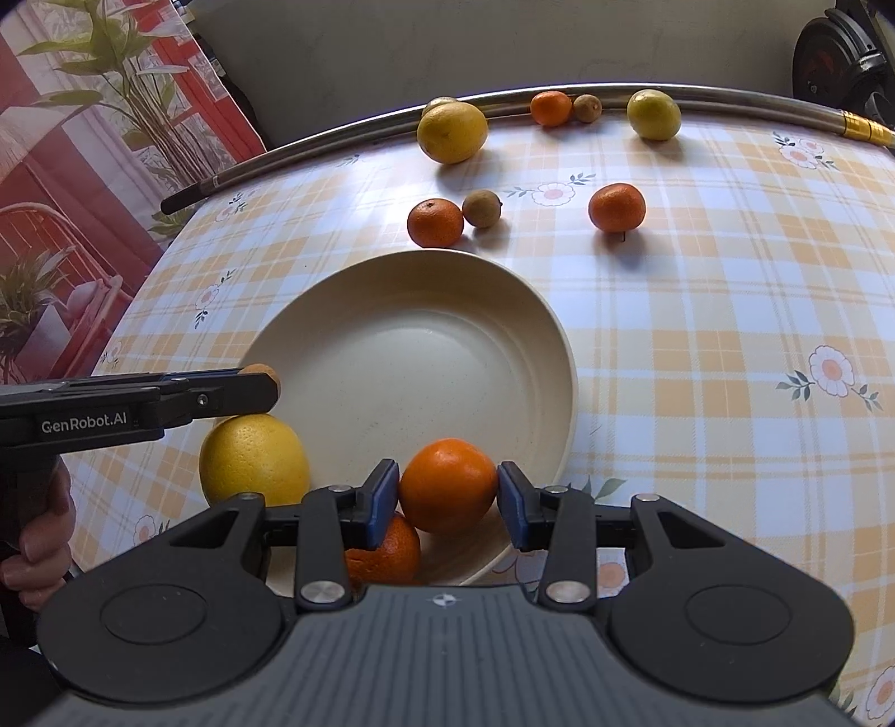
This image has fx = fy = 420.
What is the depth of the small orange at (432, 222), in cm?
27.8
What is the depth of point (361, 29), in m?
1.043
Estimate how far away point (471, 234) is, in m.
0.278
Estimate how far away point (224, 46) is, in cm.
109.0
